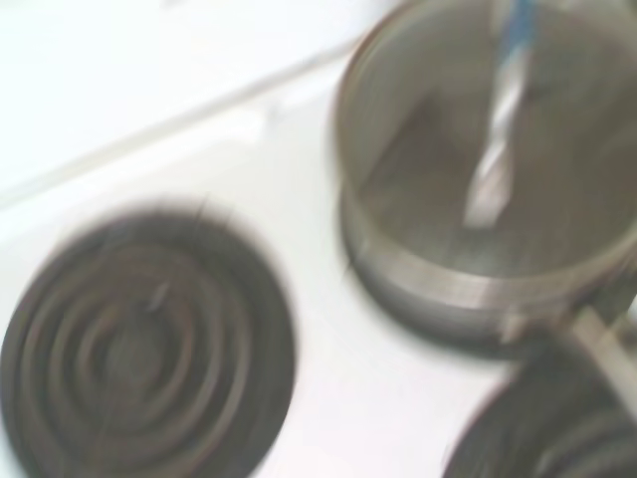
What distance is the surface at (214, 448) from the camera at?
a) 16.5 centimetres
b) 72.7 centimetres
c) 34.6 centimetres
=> c
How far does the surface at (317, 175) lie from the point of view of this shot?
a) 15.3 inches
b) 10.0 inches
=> a
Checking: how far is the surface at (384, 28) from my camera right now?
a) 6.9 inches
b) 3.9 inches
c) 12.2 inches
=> c
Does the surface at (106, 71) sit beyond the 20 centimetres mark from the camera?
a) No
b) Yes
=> b
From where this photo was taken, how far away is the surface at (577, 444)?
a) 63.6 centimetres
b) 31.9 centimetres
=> b
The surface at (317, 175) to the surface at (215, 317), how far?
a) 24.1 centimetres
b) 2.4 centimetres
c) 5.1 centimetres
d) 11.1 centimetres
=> d
